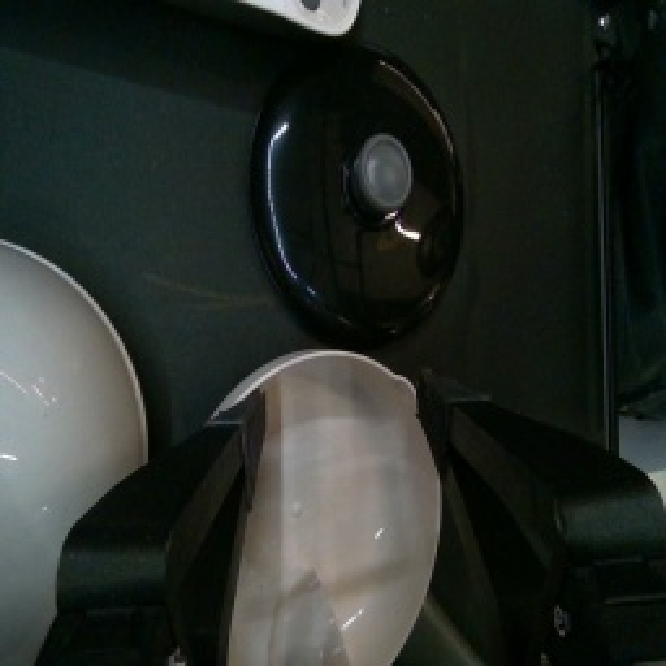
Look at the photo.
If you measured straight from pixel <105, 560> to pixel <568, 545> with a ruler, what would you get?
8.0 centimetres

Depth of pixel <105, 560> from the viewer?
6.9 centimetres

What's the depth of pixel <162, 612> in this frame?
6.9 centimetres

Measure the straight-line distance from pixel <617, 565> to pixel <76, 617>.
9.4 centimetres

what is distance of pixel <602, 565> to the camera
7.2 centimetres

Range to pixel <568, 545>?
7.1 centimetres

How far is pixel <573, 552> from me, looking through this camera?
7.2 centimetres

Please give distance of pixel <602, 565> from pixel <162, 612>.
7.7 centimetres

